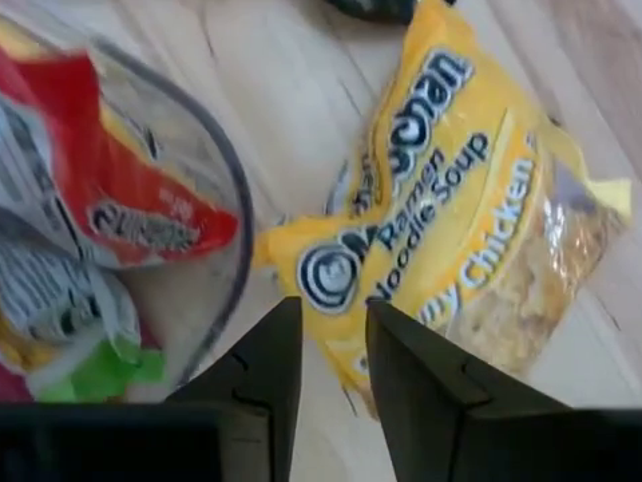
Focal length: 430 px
How far does the camera sit from point (244, 90)?
[a] 179 mm
[b] 100 mm
[c] 320 mm
a
Depth to point (253, 244), please.
[a] 113 mm
[b] 70 mm
[c] 184 mm
c
Quick one: depth of point (265, 287)?
[a] 74 mm
[b] 117 mm
[c] 185 mm
[d] 47 mm
c
Tell me the distance from the viewpoint to point (530, 359).
[a] 153 mm
[b] 302 mm
a
Please compute the straight-line distance between point (244, 90) and point (530, 359).
[a] 220 mm
[b] 69 mm
[c] 149 mm
[d] 101 mm
c
